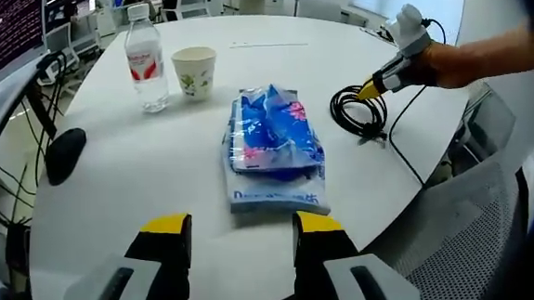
Input: For reaching the blue plastic packet, does the paper cup go up or down in the picture?
Output: down
Input: if the fingers only open to 8.1 cm, is the paper cup too wide for them? (yes/no)
Output: no
